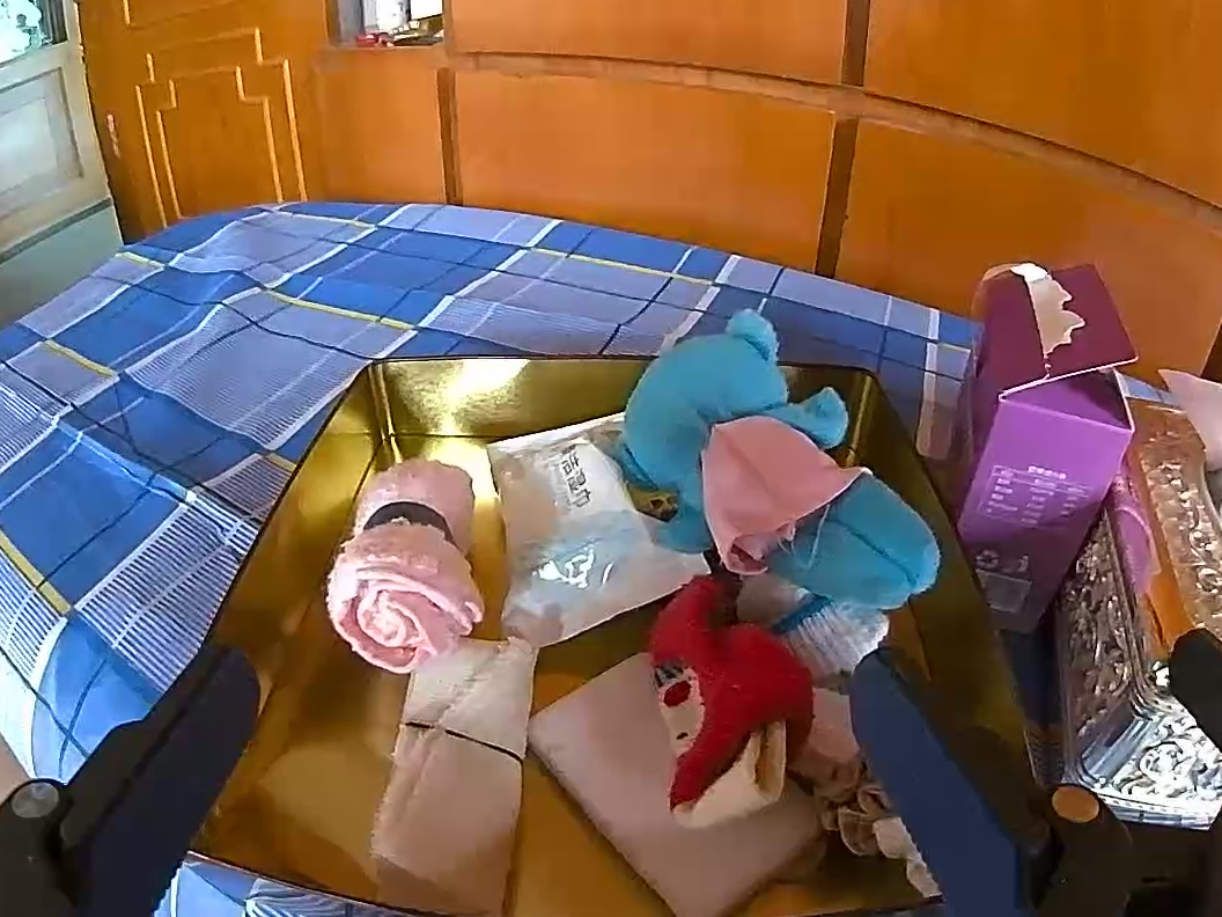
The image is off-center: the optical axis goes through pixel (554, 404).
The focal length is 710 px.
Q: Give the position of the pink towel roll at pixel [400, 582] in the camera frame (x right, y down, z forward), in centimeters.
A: (-4.8, 4.6, 21.9)
